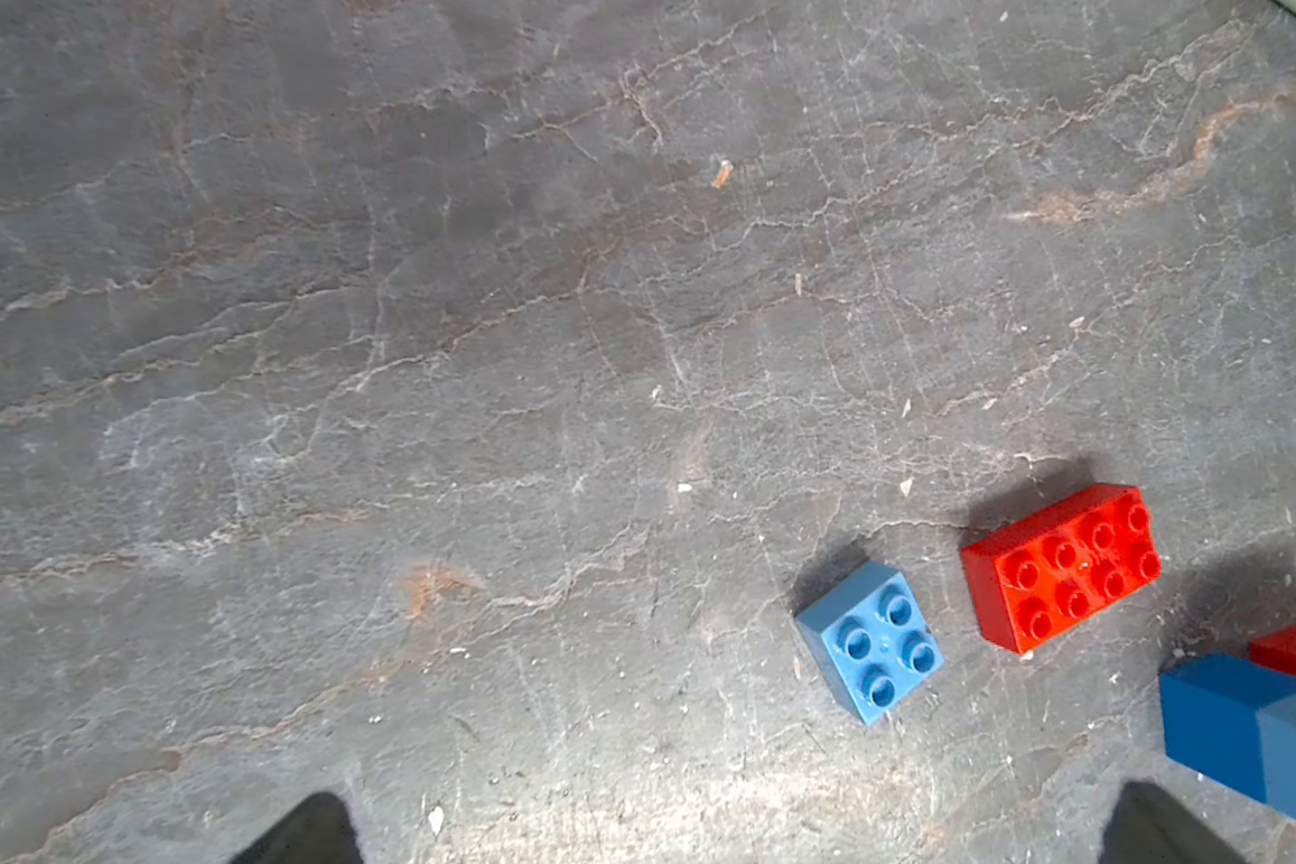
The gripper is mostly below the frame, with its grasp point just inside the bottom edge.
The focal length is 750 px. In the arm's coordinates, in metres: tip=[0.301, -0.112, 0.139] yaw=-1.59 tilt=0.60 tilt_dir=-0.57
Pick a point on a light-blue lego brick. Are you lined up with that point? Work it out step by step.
Light-blue lego brick: pixel (868, 634)
Where the gripper would land if it went straight down: (576, 624)
Error right in the image ≈ 0.080 m
Error up in the image ≈ -0.004 m
Image right, in the arm's axes = (cos(yaw), sin(yaw)) = (cos(-1.59), sin(-1.59)) = (-0.019, -1.000)
Image up, in the arm's axes = (-sin(yaw), cos(yaw)) = (1.000, -0.019)
Move = error right × image right + error up × image up = 0.080 × (-0.019, -1.000) + (-0.004) × (1.000, -0.019) = (-0.006, -0.080) m
New position = tip + move = (0.301, -0.112) + (-0.006, -0.080) = (0.295, -0.192) m
Distance to move = √((-0.006)² + (-0.080)²) = 0.080 m
Lined up (within 0.02 m)? 0.080 ≥ 0.02, so no
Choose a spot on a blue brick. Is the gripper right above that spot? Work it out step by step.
Blue brick: pixel (1220, 690)
Where the gripper would land if it went straight down: (576, 624)
Error right in the image ≈ 0.222 m
Error up in the image ≈ -0.036 m
Image right, in the arm's axes = (cos(yaw), sin(yaw)) = (cos(-1.59), sin(-1.59)) = (-0.019, -1.000)
Image up, in the arm's axes = (-sin(yaw), cos(yaw)) = (1.000, -0.019)
Move = error right × image right + error up × image up = 0.222 × (-0.019, -1.000) + (-0.036) × (1.000, -0.019) = (-0.040, -0.221) m
New position = tip + move = (0.301, -0.112) + (-0.040, -0.221) = (0.261, -0.333) m
Distance to move = √((-0.040)² + (-0.221)²) = 0.225 m
Lined up (within 0.02 m)? 0.225 ≥ 0.02, so no
